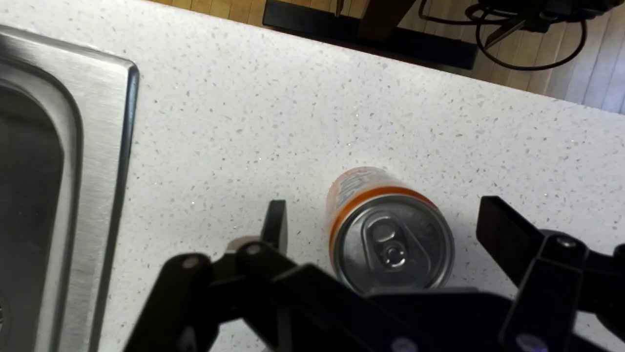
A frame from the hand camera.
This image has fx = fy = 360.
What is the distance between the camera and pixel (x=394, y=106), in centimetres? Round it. 25 cm.
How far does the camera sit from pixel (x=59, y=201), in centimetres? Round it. 25 cm.
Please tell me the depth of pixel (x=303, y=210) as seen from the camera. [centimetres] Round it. 26 cm.
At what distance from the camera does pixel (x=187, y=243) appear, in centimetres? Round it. 26 cm.
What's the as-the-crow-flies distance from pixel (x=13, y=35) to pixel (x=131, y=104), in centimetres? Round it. 9 cm.
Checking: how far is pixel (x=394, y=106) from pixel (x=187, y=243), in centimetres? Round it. 18 cm.
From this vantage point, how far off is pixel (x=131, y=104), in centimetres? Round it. 25 cm.
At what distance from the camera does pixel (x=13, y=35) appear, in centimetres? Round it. 24 cm.
